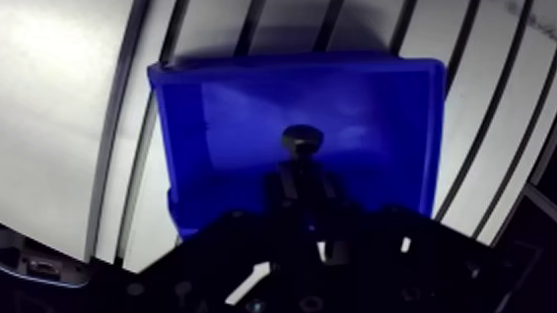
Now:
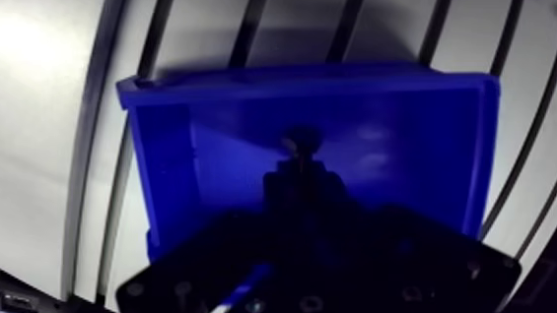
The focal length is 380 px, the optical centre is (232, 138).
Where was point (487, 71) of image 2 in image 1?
[446, 58]
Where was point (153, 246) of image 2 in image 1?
[173, 202]
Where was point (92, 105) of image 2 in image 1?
[120, 87]
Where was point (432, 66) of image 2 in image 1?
[400, 54]
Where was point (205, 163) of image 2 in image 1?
[215, 134]
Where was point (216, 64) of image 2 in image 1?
[224, 52]
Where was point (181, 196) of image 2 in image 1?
[196, 161]
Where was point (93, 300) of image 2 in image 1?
[112, 262]
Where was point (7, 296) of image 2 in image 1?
[32, 263]
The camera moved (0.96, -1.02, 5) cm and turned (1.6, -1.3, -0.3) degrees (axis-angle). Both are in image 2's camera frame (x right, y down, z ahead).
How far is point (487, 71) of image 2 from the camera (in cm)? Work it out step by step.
Match in image 1: (446, 58)
Lens distortion: too large to triangulate
Estimated depth ≈ 18.8 cm
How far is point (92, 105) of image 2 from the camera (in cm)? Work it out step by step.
Match in image 1: (120, 87)
Lens distortion: too large to triangulate
Estimated depth ≈ 21.9 cm
